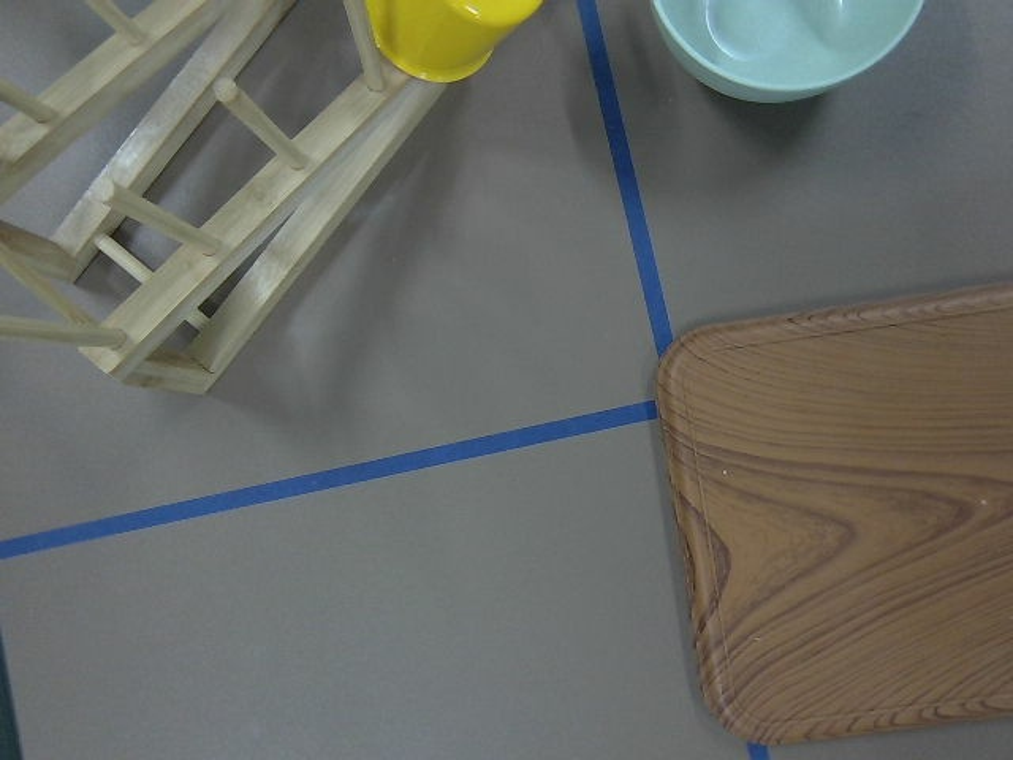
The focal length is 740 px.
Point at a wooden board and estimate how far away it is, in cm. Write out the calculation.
Location: (839, 439)
Edges: (831, 310), (883, 728)
Span in pixels = √((883 − 831)² + (728 − 310)²) = 421 px
Physical span ≈ 21.4 cm
Depth = focal length × physical span / span in pixels = 740 × 21.4 / 421 = 37.6 cm
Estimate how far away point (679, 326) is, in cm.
39.8
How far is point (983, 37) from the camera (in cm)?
39.5
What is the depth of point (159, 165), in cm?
41.5
